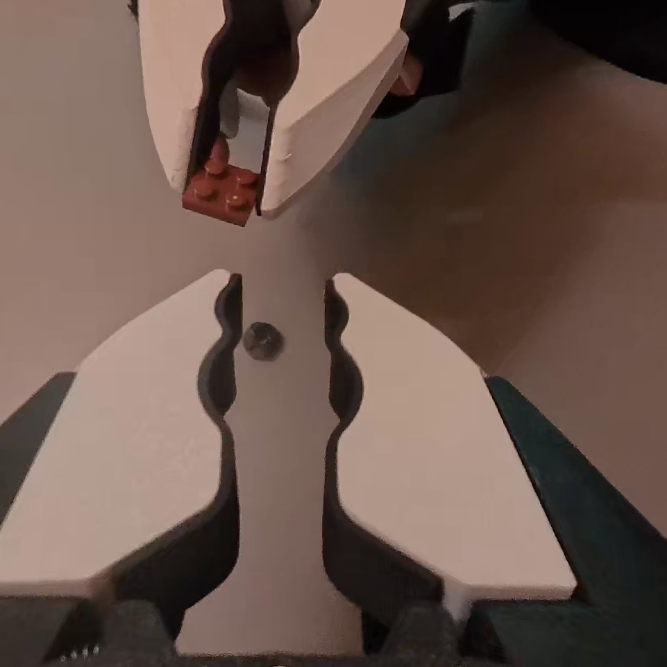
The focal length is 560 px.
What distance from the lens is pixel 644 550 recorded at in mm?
72

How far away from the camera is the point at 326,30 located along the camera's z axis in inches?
5.31

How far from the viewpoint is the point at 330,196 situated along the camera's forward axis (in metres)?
0.266

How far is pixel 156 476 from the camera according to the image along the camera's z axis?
0.074 meters

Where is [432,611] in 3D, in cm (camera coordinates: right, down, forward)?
(1.0, 2.9, 6.2)

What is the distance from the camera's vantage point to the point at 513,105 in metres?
0.286

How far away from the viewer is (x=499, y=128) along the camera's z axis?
11.05 inches

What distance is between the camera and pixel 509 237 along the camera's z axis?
25.4 centimetres

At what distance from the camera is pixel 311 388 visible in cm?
22.6

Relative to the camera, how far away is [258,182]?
135 millimetres
